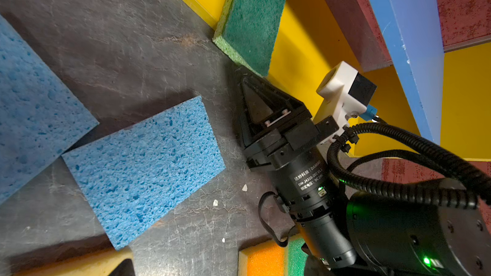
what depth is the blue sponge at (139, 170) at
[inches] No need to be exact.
6in

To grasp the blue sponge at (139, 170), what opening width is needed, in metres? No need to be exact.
0.07m

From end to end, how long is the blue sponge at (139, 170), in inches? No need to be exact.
5in

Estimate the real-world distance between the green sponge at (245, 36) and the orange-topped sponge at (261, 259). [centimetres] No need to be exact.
24cm

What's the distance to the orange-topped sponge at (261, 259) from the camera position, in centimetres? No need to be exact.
25cm

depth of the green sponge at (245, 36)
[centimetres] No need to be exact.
22cm

